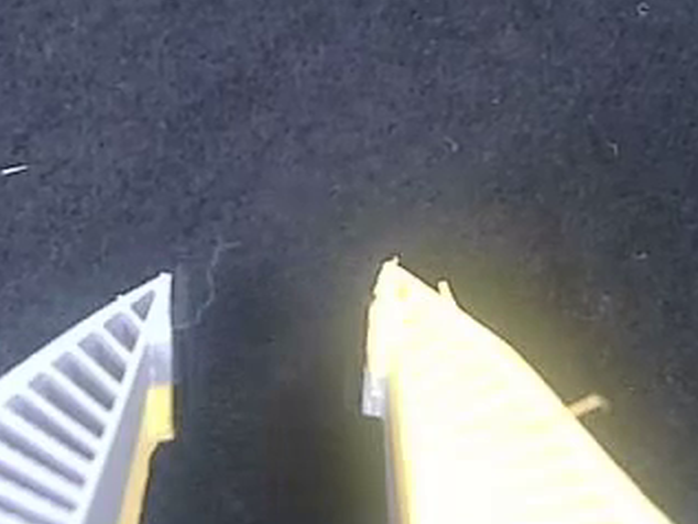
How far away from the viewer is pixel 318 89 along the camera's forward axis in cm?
14.0

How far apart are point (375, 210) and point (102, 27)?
0.046 metres

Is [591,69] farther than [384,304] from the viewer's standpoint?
Yes

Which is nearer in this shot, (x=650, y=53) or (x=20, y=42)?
(x=20, y=42)

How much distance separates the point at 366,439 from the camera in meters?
0.147

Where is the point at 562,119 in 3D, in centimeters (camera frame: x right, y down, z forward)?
(3.2, -2.1, 14.9)

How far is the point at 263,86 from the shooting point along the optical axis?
5.45 inches

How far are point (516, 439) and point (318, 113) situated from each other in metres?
0.059

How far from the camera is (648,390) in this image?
15.7cm

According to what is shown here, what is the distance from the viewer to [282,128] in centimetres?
14.0

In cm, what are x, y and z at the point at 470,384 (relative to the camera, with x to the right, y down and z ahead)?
(1.3, 1.3, 10.8)

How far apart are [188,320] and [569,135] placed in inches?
2.45

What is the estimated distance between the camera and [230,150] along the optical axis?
0.138 m

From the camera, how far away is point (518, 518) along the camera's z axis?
0.090 metres

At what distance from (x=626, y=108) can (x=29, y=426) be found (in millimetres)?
98

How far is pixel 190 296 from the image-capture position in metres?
0.139

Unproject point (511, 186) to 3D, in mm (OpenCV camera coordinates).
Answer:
(24, -11, 148)

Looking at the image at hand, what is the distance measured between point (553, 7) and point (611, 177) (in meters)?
0.027

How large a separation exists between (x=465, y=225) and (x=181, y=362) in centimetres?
4.5

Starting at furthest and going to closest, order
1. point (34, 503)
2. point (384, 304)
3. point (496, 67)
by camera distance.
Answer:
point (496, 67) → point (384, 304) → point (34, 503)

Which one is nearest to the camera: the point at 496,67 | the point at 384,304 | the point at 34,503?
the point at 34,503

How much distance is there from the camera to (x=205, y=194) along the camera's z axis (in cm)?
13.8

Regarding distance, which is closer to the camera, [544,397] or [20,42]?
[544,397]
